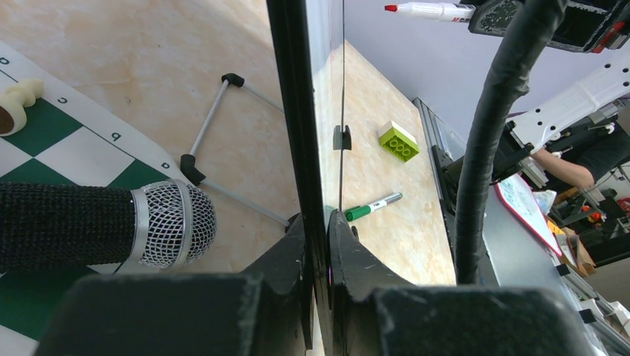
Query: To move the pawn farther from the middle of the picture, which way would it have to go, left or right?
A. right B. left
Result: B
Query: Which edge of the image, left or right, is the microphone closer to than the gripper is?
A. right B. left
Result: B
